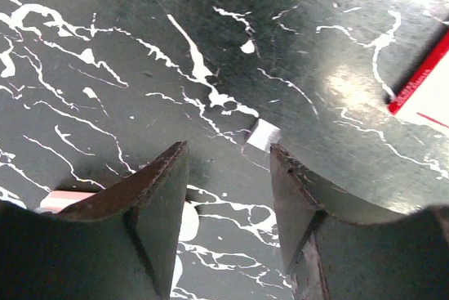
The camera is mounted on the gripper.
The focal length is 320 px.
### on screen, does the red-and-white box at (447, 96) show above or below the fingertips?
In the image, the red-and-white box at (447, 96) is above the fingertips.

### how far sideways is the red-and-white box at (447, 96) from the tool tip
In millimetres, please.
92 mm right to line up with the red-and-white box at (447, 96).

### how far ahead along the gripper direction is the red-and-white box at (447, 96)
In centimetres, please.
Looks like 0.7 cm.

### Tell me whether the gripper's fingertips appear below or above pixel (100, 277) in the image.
The gripper's fingertips appear above pixel (100, 277) in the image.

